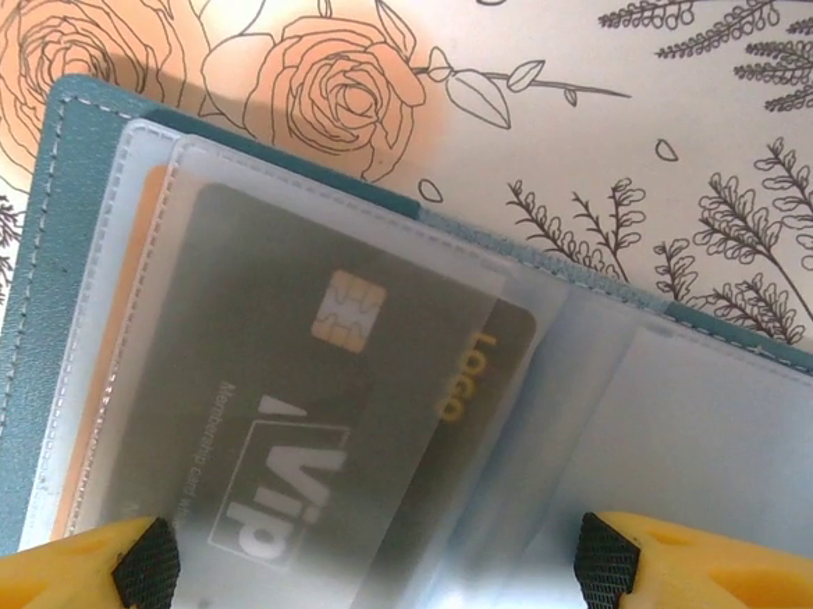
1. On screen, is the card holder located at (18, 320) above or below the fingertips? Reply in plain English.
In the picture, the card holder located at (18, 320) is above the fingertips.
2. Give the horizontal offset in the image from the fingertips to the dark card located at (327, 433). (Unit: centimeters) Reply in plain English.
My estimate is 0.8 centimeters to the left.
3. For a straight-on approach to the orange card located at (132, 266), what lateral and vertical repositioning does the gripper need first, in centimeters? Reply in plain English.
Needs 3.7 centimeters to the left and 4.6 centimeters up to point at the orange card located at (132, 266).
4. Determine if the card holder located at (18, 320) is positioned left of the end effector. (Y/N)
Y
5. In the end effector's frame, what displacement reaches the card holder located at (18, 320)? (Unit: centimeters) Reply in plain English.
In gripper coordinates, the offset from the fingertips to the card holder located at (18, 320) is 5.9 centimeters to the left, 3.6 centimeters up and 1.2 centimeters forward.
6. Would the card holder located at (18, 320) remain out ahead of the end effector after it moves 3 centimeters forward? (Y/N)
N
